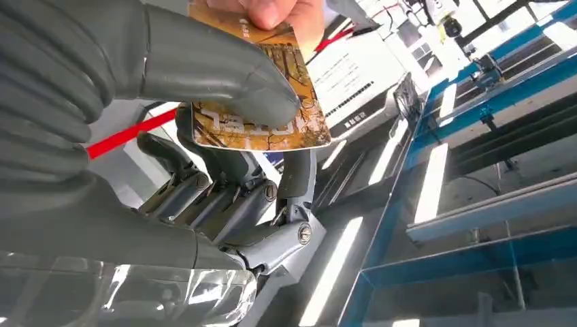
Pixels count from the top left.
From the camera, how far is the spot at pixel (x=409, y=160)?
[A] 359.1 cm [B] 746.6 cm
A
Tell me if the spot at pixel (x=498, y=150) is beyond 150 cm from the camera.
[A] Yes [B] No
A
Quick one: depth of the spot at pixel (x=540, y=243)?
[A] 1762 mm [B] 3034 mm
A
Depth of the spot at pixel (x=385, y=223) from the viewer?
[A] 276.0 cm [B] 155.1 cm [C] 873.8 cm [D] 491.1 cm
A
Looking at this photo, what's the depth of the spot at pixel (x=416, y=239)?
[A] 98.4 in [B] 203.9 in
A
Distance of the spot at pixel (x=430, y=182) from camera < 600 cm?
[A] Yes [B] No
A
